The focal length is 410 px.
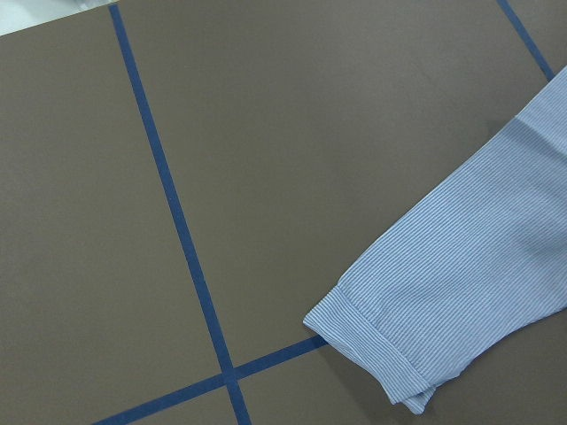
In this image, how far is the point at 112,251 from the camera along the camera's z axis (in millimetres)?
363

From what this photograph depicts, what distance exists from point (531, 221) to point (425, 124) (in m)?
0.13

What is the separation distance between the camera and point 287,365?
34.0 cm

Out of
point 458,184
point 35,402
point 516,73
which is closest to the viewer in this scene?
point 35,402

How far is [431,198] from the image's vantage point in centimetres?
37.9

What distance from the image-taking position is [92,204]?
37.5cm

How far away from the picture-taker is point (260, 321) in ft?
1.14

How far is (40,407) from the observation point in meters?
0.33

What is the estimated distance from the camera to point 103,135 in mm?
395

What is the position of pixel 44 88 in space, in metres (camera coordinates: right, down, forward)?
(-0.238, -0.125, 0.408)

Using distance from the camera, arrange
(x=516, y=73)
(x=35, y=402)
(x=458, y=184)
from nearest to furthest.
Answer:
(x=35, y=402) < (x=458, y=184) < (x=516, y=73)

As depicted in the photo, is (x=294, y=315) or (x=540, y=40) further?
(x=540, y=40)

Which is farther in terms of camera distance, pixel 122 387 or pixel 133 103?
pixel 133 103

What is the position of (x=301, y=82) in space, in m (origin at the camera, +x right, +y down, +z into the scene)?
(0.018, -0.133, 0.414)

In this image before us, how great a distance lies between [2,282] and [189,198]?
0.572ft

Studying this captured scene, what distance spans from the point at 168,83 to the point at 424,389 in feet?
1.19

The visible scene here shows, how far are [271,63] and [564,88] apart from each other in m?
0.30

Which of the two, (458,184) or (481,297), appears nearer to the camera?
(481,297)

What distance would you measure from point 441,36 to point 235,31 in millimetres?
216

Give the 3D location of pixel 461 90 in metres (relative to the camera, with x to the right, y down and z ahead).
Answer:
(0.178, -0.125, 0.414)

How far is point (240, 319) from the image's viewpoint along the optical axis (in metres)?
0.35

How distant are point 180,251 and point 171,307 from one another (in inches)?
1.94

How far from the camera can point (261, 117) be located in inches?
15.85
